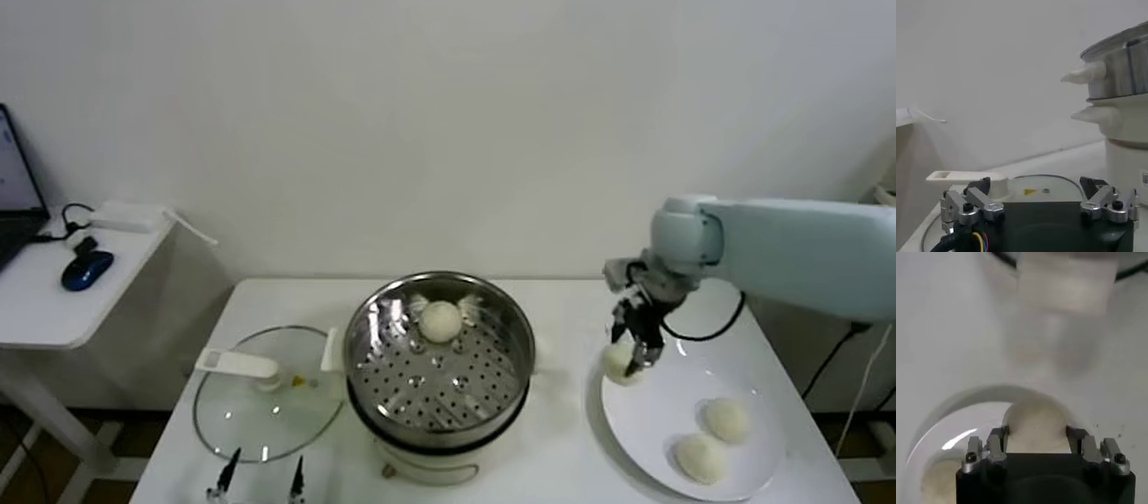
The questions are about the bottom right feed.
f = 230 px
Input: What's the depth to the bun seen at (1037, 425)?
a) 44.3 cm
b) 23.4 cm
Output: b
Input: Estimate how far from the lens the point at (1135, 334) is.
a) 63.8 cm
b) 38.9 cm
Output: b
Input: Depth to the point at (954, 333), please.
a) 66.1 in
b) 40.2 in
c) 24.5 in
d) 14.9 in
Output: d
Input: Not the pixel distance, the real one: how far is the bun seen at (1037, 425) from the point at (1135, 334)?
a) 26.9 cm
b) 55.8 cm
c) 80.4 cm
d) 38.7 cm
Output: a
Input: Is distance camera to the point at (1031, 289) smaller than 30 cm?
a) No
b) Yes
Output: b
